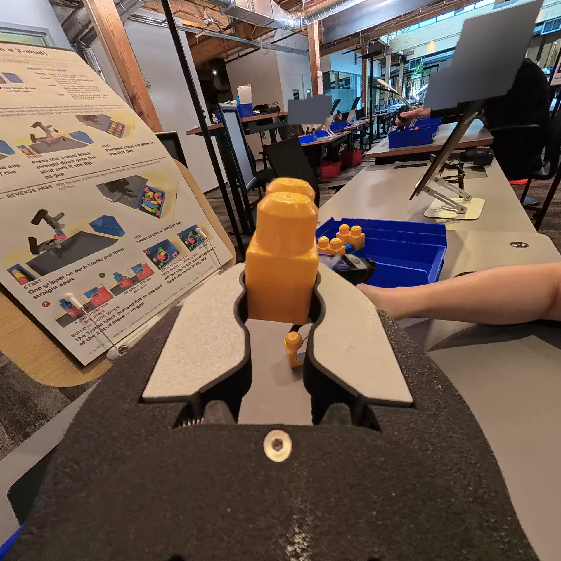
Between the point at (180, 0) and the point at (43, 276), the more distant from the lens is the point at (180, 0).
Of the point at (129, 318) and the point at (234, 192), the camera is closer to the point at (129, 318).
The estimated distance from the point at (234, 192) to the point at (522, 326) is 268.3 centimetres.
From the lens, the point at (260, 261) is about 10.2 centimetres away.
Relative to the point at (522, 326), the point at (353, 204) is further back by 74.7 centimetres.
The segment joining the point at (43, 276) and the point at (353, 204) has a length of 112.9 centimetres.
The Euclidean distance from the point at (129, 318) to the point at (180, 0) measures 622.6 centimetres.
